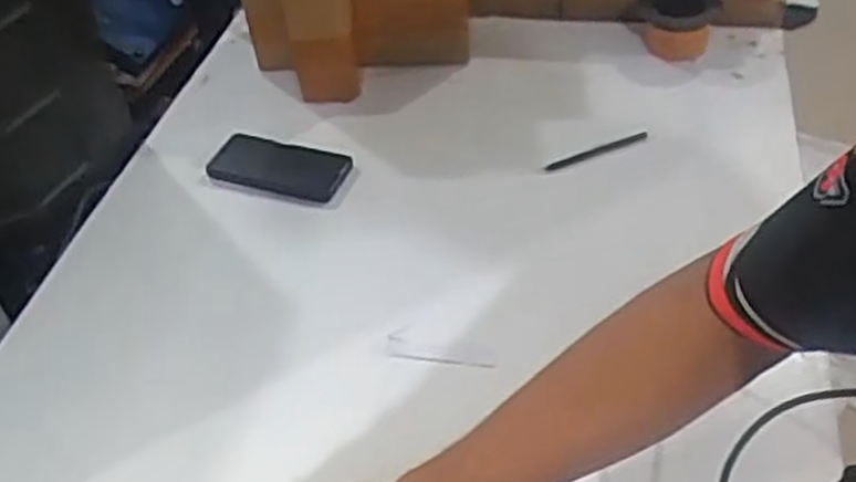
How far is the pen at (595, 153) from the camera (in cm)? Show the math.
Opposite edges: (543, 170), (647, 133)
Real size across the view ≈ 13.0 cm
Size in pixels = sqrt((647 - 543)^2 + (170 - 133)^2) = 110 px
Focal length ≈ 870 px
Depth = focal length * real size / size in pixels = 870 * 13.0 / 110 = 102.8 cm
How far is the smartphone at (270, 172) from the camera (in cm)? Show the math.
Opposite edges: (214, 155), (343, 182)
Real size across the view ≈ 15.7 cm
Size in pixels = sqrt((343 - 214)^2 + (182 - 155)^2) = 132 px
Depth = focal length * real size / size in pixels = 870 * 15.7 / 132 = 103.5 cm
